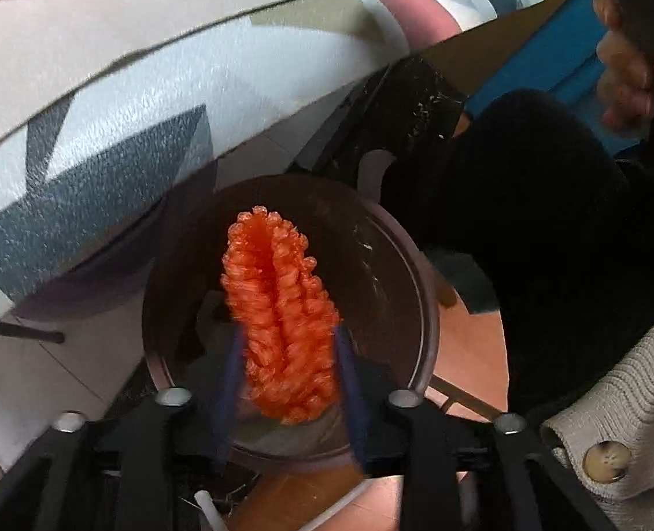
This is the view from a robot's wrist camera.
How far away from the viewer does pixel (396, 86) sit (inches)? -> 35.3 inches
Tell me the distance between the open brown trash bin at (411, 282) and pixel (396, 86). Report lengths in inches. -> 30.1 inches
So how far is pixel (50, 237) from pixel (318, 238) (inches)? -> 12.1 inches
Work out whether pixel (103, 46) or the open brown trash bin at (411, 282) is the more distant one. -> the open brown trash bin at (411, 282)
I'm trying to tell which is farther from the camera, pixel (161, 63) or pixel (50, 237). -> pixel (161, 63)
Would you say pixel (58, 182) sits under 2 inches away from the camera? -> no
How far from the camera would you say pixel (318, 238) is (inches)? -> 15.6 inches
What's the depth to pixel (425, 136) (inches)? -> 34.8 inches
